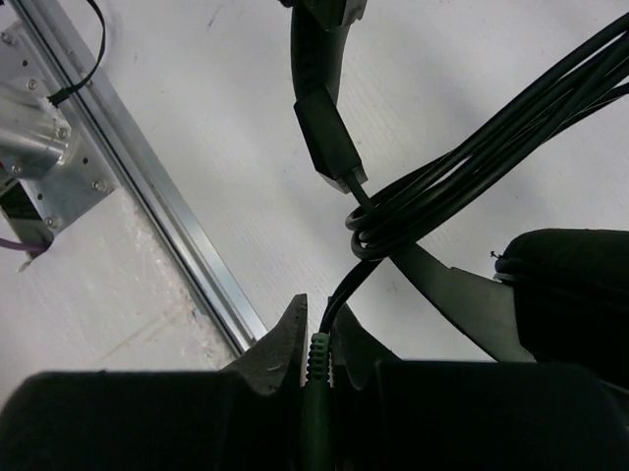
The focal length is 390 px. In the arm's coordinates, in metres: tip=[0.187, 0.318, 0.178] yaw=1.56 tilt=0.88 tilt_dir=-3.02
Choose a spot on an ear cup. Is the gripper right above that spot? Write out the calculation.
Ear cup: pixel (566, 275)
Where the gripper would land: (351, 270)
Error right in the image ≈ 0.071 m
Error up in the image ≈ 0.012 m
Image right, in the arm's axes = (cos(yaw), sin(yaw)) = (cos(1.56), sin(1.56)) = (0.011, 1.000)
Image up, in the arm's axes = (-sin(yaw), cos(yaw)) = (-1.000, 0.011)
Move = error right * image right + error up * image up = 0.071 * (0.011, 1.000) + 0.012 * (-1.000, 0.011) = (-0.011, 0.071) m
New position = tip + move = (0.187, 0.318) + (-0.011, 0.071) = (0.176, 0.389) m
Distance to move = sqrt((-0.011)^2 + 0.071^2) = 0.072 m
Lined up (within 0.02 m)? 0.072 >= 0.02, so no
